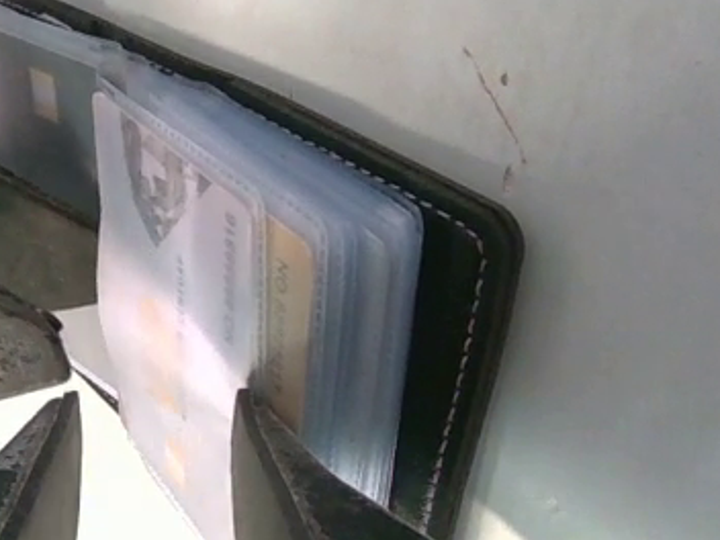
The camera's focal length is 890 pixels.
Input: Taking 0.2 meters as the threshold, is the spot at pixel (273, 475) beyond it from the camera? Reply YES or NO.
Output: NO.
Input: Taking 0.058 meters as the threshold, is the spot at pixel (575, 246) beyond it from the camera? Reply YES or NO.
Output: YES.
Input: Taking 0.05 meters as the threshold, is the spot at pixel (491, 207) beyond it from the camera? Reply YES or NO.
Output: YES.
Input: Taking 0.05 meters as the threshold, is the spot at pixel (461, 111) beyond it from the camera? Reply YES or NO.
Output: YES.
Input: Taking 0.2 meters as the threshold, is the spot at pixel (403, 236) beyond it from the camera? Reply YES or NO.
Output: NO.
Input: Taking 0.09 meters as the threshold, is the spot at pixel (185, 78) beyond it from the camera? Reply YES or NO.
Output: YES.
